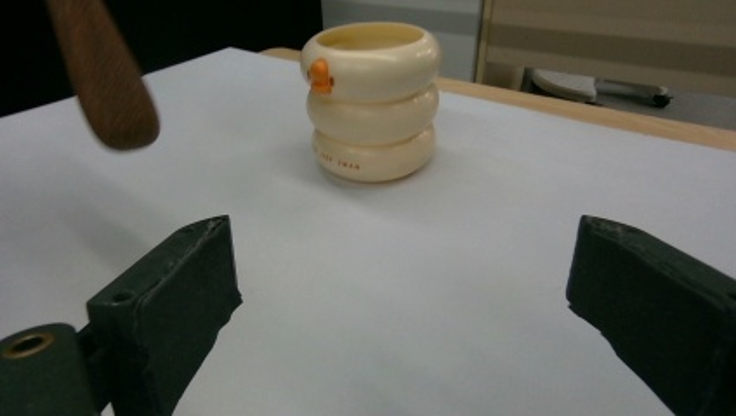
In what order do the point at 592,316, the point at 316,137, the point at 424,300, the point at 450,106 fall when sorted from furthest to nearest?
the point at 450,106, the point at 316,137, the point at 424,300, the point at 592,316

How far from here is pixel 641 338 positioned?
75mm

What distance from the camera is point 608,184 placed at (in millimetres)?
281

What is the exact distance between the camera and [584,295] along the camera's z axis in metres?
0.09

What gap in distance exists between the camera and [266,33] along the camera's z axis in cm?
114.6

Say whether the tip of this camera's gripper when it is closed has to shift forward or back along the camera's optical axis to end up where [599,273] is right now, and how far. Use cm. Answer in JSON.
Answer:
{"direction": "back", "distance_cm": 2.9}

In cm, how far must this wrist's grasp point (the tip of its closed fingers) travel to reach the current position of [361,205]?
16.4

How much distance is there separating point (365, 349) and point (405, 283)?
47 millimetres

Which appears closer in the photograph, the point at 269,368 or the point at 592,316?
the point at 592,316

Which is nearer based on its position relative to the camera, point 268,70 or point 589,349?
point 589,349

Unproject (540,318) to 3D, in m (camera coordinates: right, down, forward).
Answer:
(0.089, 0.057, 0.193)

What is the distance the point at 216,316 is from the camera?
8.1 cm

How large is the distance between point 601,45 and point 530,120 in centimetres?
110.5

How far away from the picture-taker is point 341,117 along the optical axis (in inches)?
10.28

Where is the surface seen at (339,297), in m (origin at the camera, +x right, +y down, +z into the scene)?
(-0.016, 0.050, 0.211)

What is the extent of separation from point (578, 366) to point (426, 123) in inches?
7.10

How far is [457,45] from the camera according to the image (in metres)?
1.44

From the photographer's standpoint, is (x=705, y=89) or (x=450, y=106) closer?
(x=450, y=106)

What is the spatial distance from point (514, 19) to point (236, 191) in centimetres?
134.6

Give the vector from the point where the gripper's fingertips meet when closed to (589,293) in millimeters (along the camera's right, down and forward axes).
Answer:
(43, 14, -25)

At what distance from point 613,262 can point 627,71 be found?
1433 millimetres

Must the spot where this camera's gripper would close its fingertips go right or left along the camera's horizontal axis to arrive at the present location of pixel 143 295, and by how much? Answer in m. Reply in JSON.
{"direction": "left", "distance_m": 0.045}

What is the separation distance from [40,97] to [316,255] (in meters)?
0.80

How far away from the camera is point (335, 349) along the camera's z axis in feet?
0.61

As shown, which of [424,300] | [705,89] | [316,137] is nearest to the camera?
[424,300]

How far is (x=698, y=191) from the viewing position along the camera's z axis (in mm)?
269

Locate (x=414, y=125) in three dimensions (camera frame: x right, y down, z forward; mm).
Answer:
(33, -59, 270)
